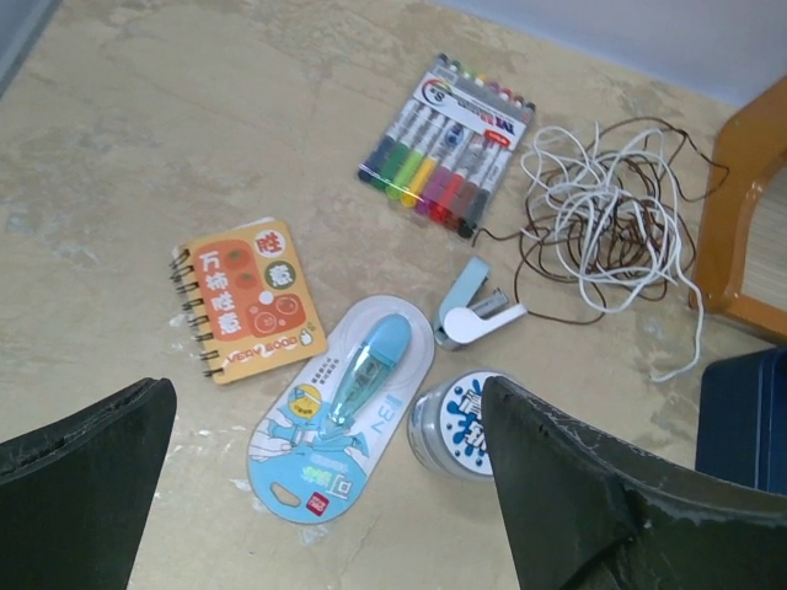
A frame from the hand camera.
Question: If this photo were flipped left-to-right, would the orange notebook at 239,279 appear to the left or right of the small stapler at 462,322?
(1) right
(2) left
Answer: 1

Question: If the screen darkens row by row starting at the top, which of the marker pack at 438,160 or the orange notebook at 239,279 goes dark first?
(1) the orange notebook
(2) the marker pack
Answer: 2

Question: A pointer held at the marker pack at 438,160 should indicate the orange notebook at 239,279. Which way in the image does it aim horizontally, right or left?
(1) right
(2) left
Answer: 2

